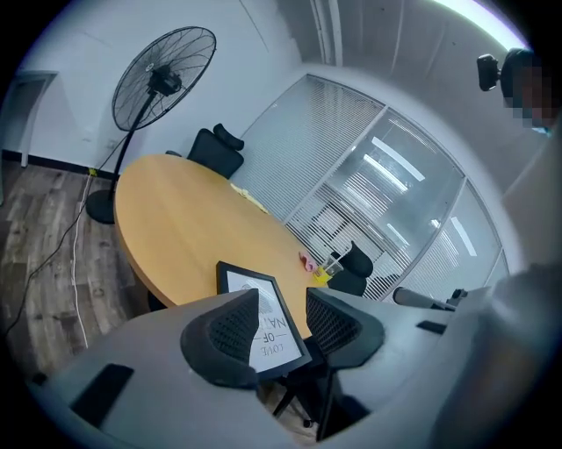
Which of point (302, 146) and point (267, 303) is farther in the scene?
point (302, 146)

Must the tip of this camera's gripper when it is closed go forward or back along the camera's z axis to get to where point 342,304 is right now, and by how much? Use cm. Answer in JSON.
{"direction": "back", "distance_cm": 4.7}

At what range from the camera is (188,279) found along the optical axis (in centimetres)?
16.9

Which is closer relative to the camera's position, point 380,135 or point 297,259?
point 297,259

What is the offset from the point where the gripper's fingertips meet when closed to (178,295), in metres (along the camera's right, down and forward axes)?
(-0.146, 0.044, 0.028)

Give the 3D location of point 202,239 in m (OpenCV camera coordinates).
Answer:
(-0.171, 0.035, 0.261)

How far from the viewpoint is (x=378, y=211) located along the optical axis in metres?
0.955

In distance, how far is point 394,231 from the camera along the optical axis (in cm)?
90.3

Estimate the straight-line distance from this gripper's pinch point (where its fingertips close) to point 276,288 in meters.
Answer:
0.213

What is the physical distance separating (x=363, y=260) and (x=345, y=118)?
131.7cm

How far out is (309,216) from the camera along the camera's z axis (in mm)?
1123

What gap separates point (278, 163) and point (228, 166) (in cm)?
49.7

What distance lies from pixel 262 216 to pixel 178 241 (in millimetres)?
603

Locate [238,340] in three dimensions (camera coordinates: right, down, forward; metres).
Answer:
(-0.030, 0.082, 0.072)

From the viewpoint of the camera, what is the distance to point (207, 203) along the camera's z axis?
1.324 ft

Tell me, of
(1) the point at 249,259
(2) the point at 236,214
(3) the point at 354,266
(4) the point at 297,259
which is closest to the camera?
(1) the point at 249,259

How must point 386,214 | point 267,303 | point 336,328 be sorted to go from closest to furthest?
point 336,328
point 267,303
point 386,214

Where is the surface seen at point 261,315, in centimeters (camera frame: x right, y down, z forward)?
(-3.6, 16.2, 20.4)

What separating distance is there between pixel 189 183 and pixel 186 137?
1175 millimetres

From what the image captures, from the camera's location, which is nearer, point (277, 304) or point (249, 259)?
point (277, 304)

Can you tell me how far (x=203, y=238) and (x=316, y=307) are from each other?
273 mm

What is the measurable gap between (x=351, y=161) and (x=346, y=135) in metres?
0.274

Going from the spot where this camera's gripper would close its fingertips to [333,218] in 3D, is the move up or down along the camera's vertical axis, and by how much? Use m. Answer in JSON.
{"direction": "up", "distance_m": 0.094}

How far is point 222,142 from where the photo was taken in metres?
1.111

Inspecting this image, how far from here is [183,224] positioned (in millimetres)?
250

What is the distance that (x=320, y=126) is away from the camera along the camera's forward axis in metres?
1.101

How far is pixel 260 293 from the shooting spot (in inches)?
9.81
